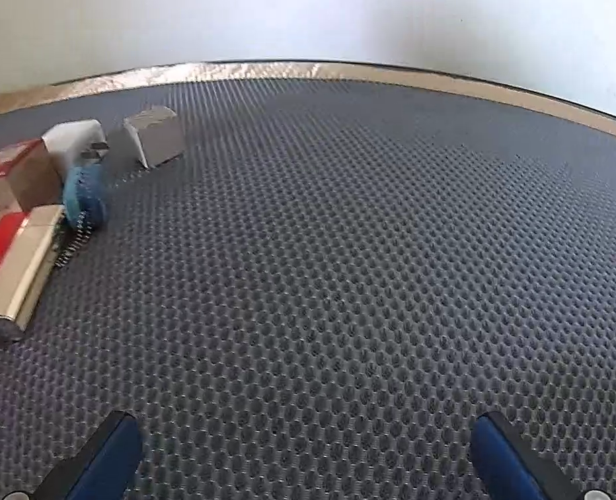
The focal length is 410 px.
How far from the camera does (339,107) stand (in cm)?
30.1

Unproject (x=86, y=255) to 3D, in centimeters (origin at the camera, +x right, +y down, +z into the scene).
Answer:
(-11.6, 0.0, 19.1)

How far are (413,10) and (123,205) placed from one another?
0.330m

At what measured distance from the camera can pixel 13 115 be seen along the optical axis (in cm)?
41.0

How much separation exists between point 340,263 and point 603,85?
38.2cm

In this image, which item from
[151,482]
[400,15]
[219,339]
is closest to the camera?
[151,482]

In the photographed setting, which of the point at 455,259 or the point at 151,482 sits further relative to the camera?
the point at 455,259

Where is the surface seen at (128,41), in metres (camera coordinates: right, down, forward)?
(-0.226, -0.274, 0.440)

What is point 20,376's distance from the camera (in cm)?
13.8

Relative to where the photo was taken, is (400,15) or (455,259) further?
(400,15)

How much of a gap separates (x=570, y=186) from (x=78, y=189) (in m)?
0.298

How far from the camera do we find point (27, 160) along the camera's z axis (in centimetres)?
20.7

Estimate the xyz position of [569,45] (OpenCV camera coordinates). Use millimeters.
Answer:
(263, -219, 316)

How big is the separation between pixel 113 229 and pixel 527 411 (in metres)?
0.215

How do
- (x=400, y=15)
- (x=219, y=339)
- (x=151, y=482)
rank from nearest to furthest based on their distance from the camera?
(x=151, y=482) → (x=219, y=339) → (x=400, y=15)

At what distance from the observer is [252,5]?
388 mm

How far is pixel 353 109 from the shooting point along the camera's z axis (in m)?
0.299

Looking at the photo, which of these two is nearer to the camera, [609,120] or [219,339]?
[219,339]

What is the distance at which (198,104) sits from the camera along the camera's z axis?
12.94 inches

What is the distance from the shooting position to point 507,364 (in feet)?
0.467

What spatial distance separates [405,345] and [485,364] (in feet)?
0.106

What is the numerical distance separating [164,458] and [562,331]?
16.7cm

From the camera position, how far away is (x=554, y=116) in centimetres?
30.7
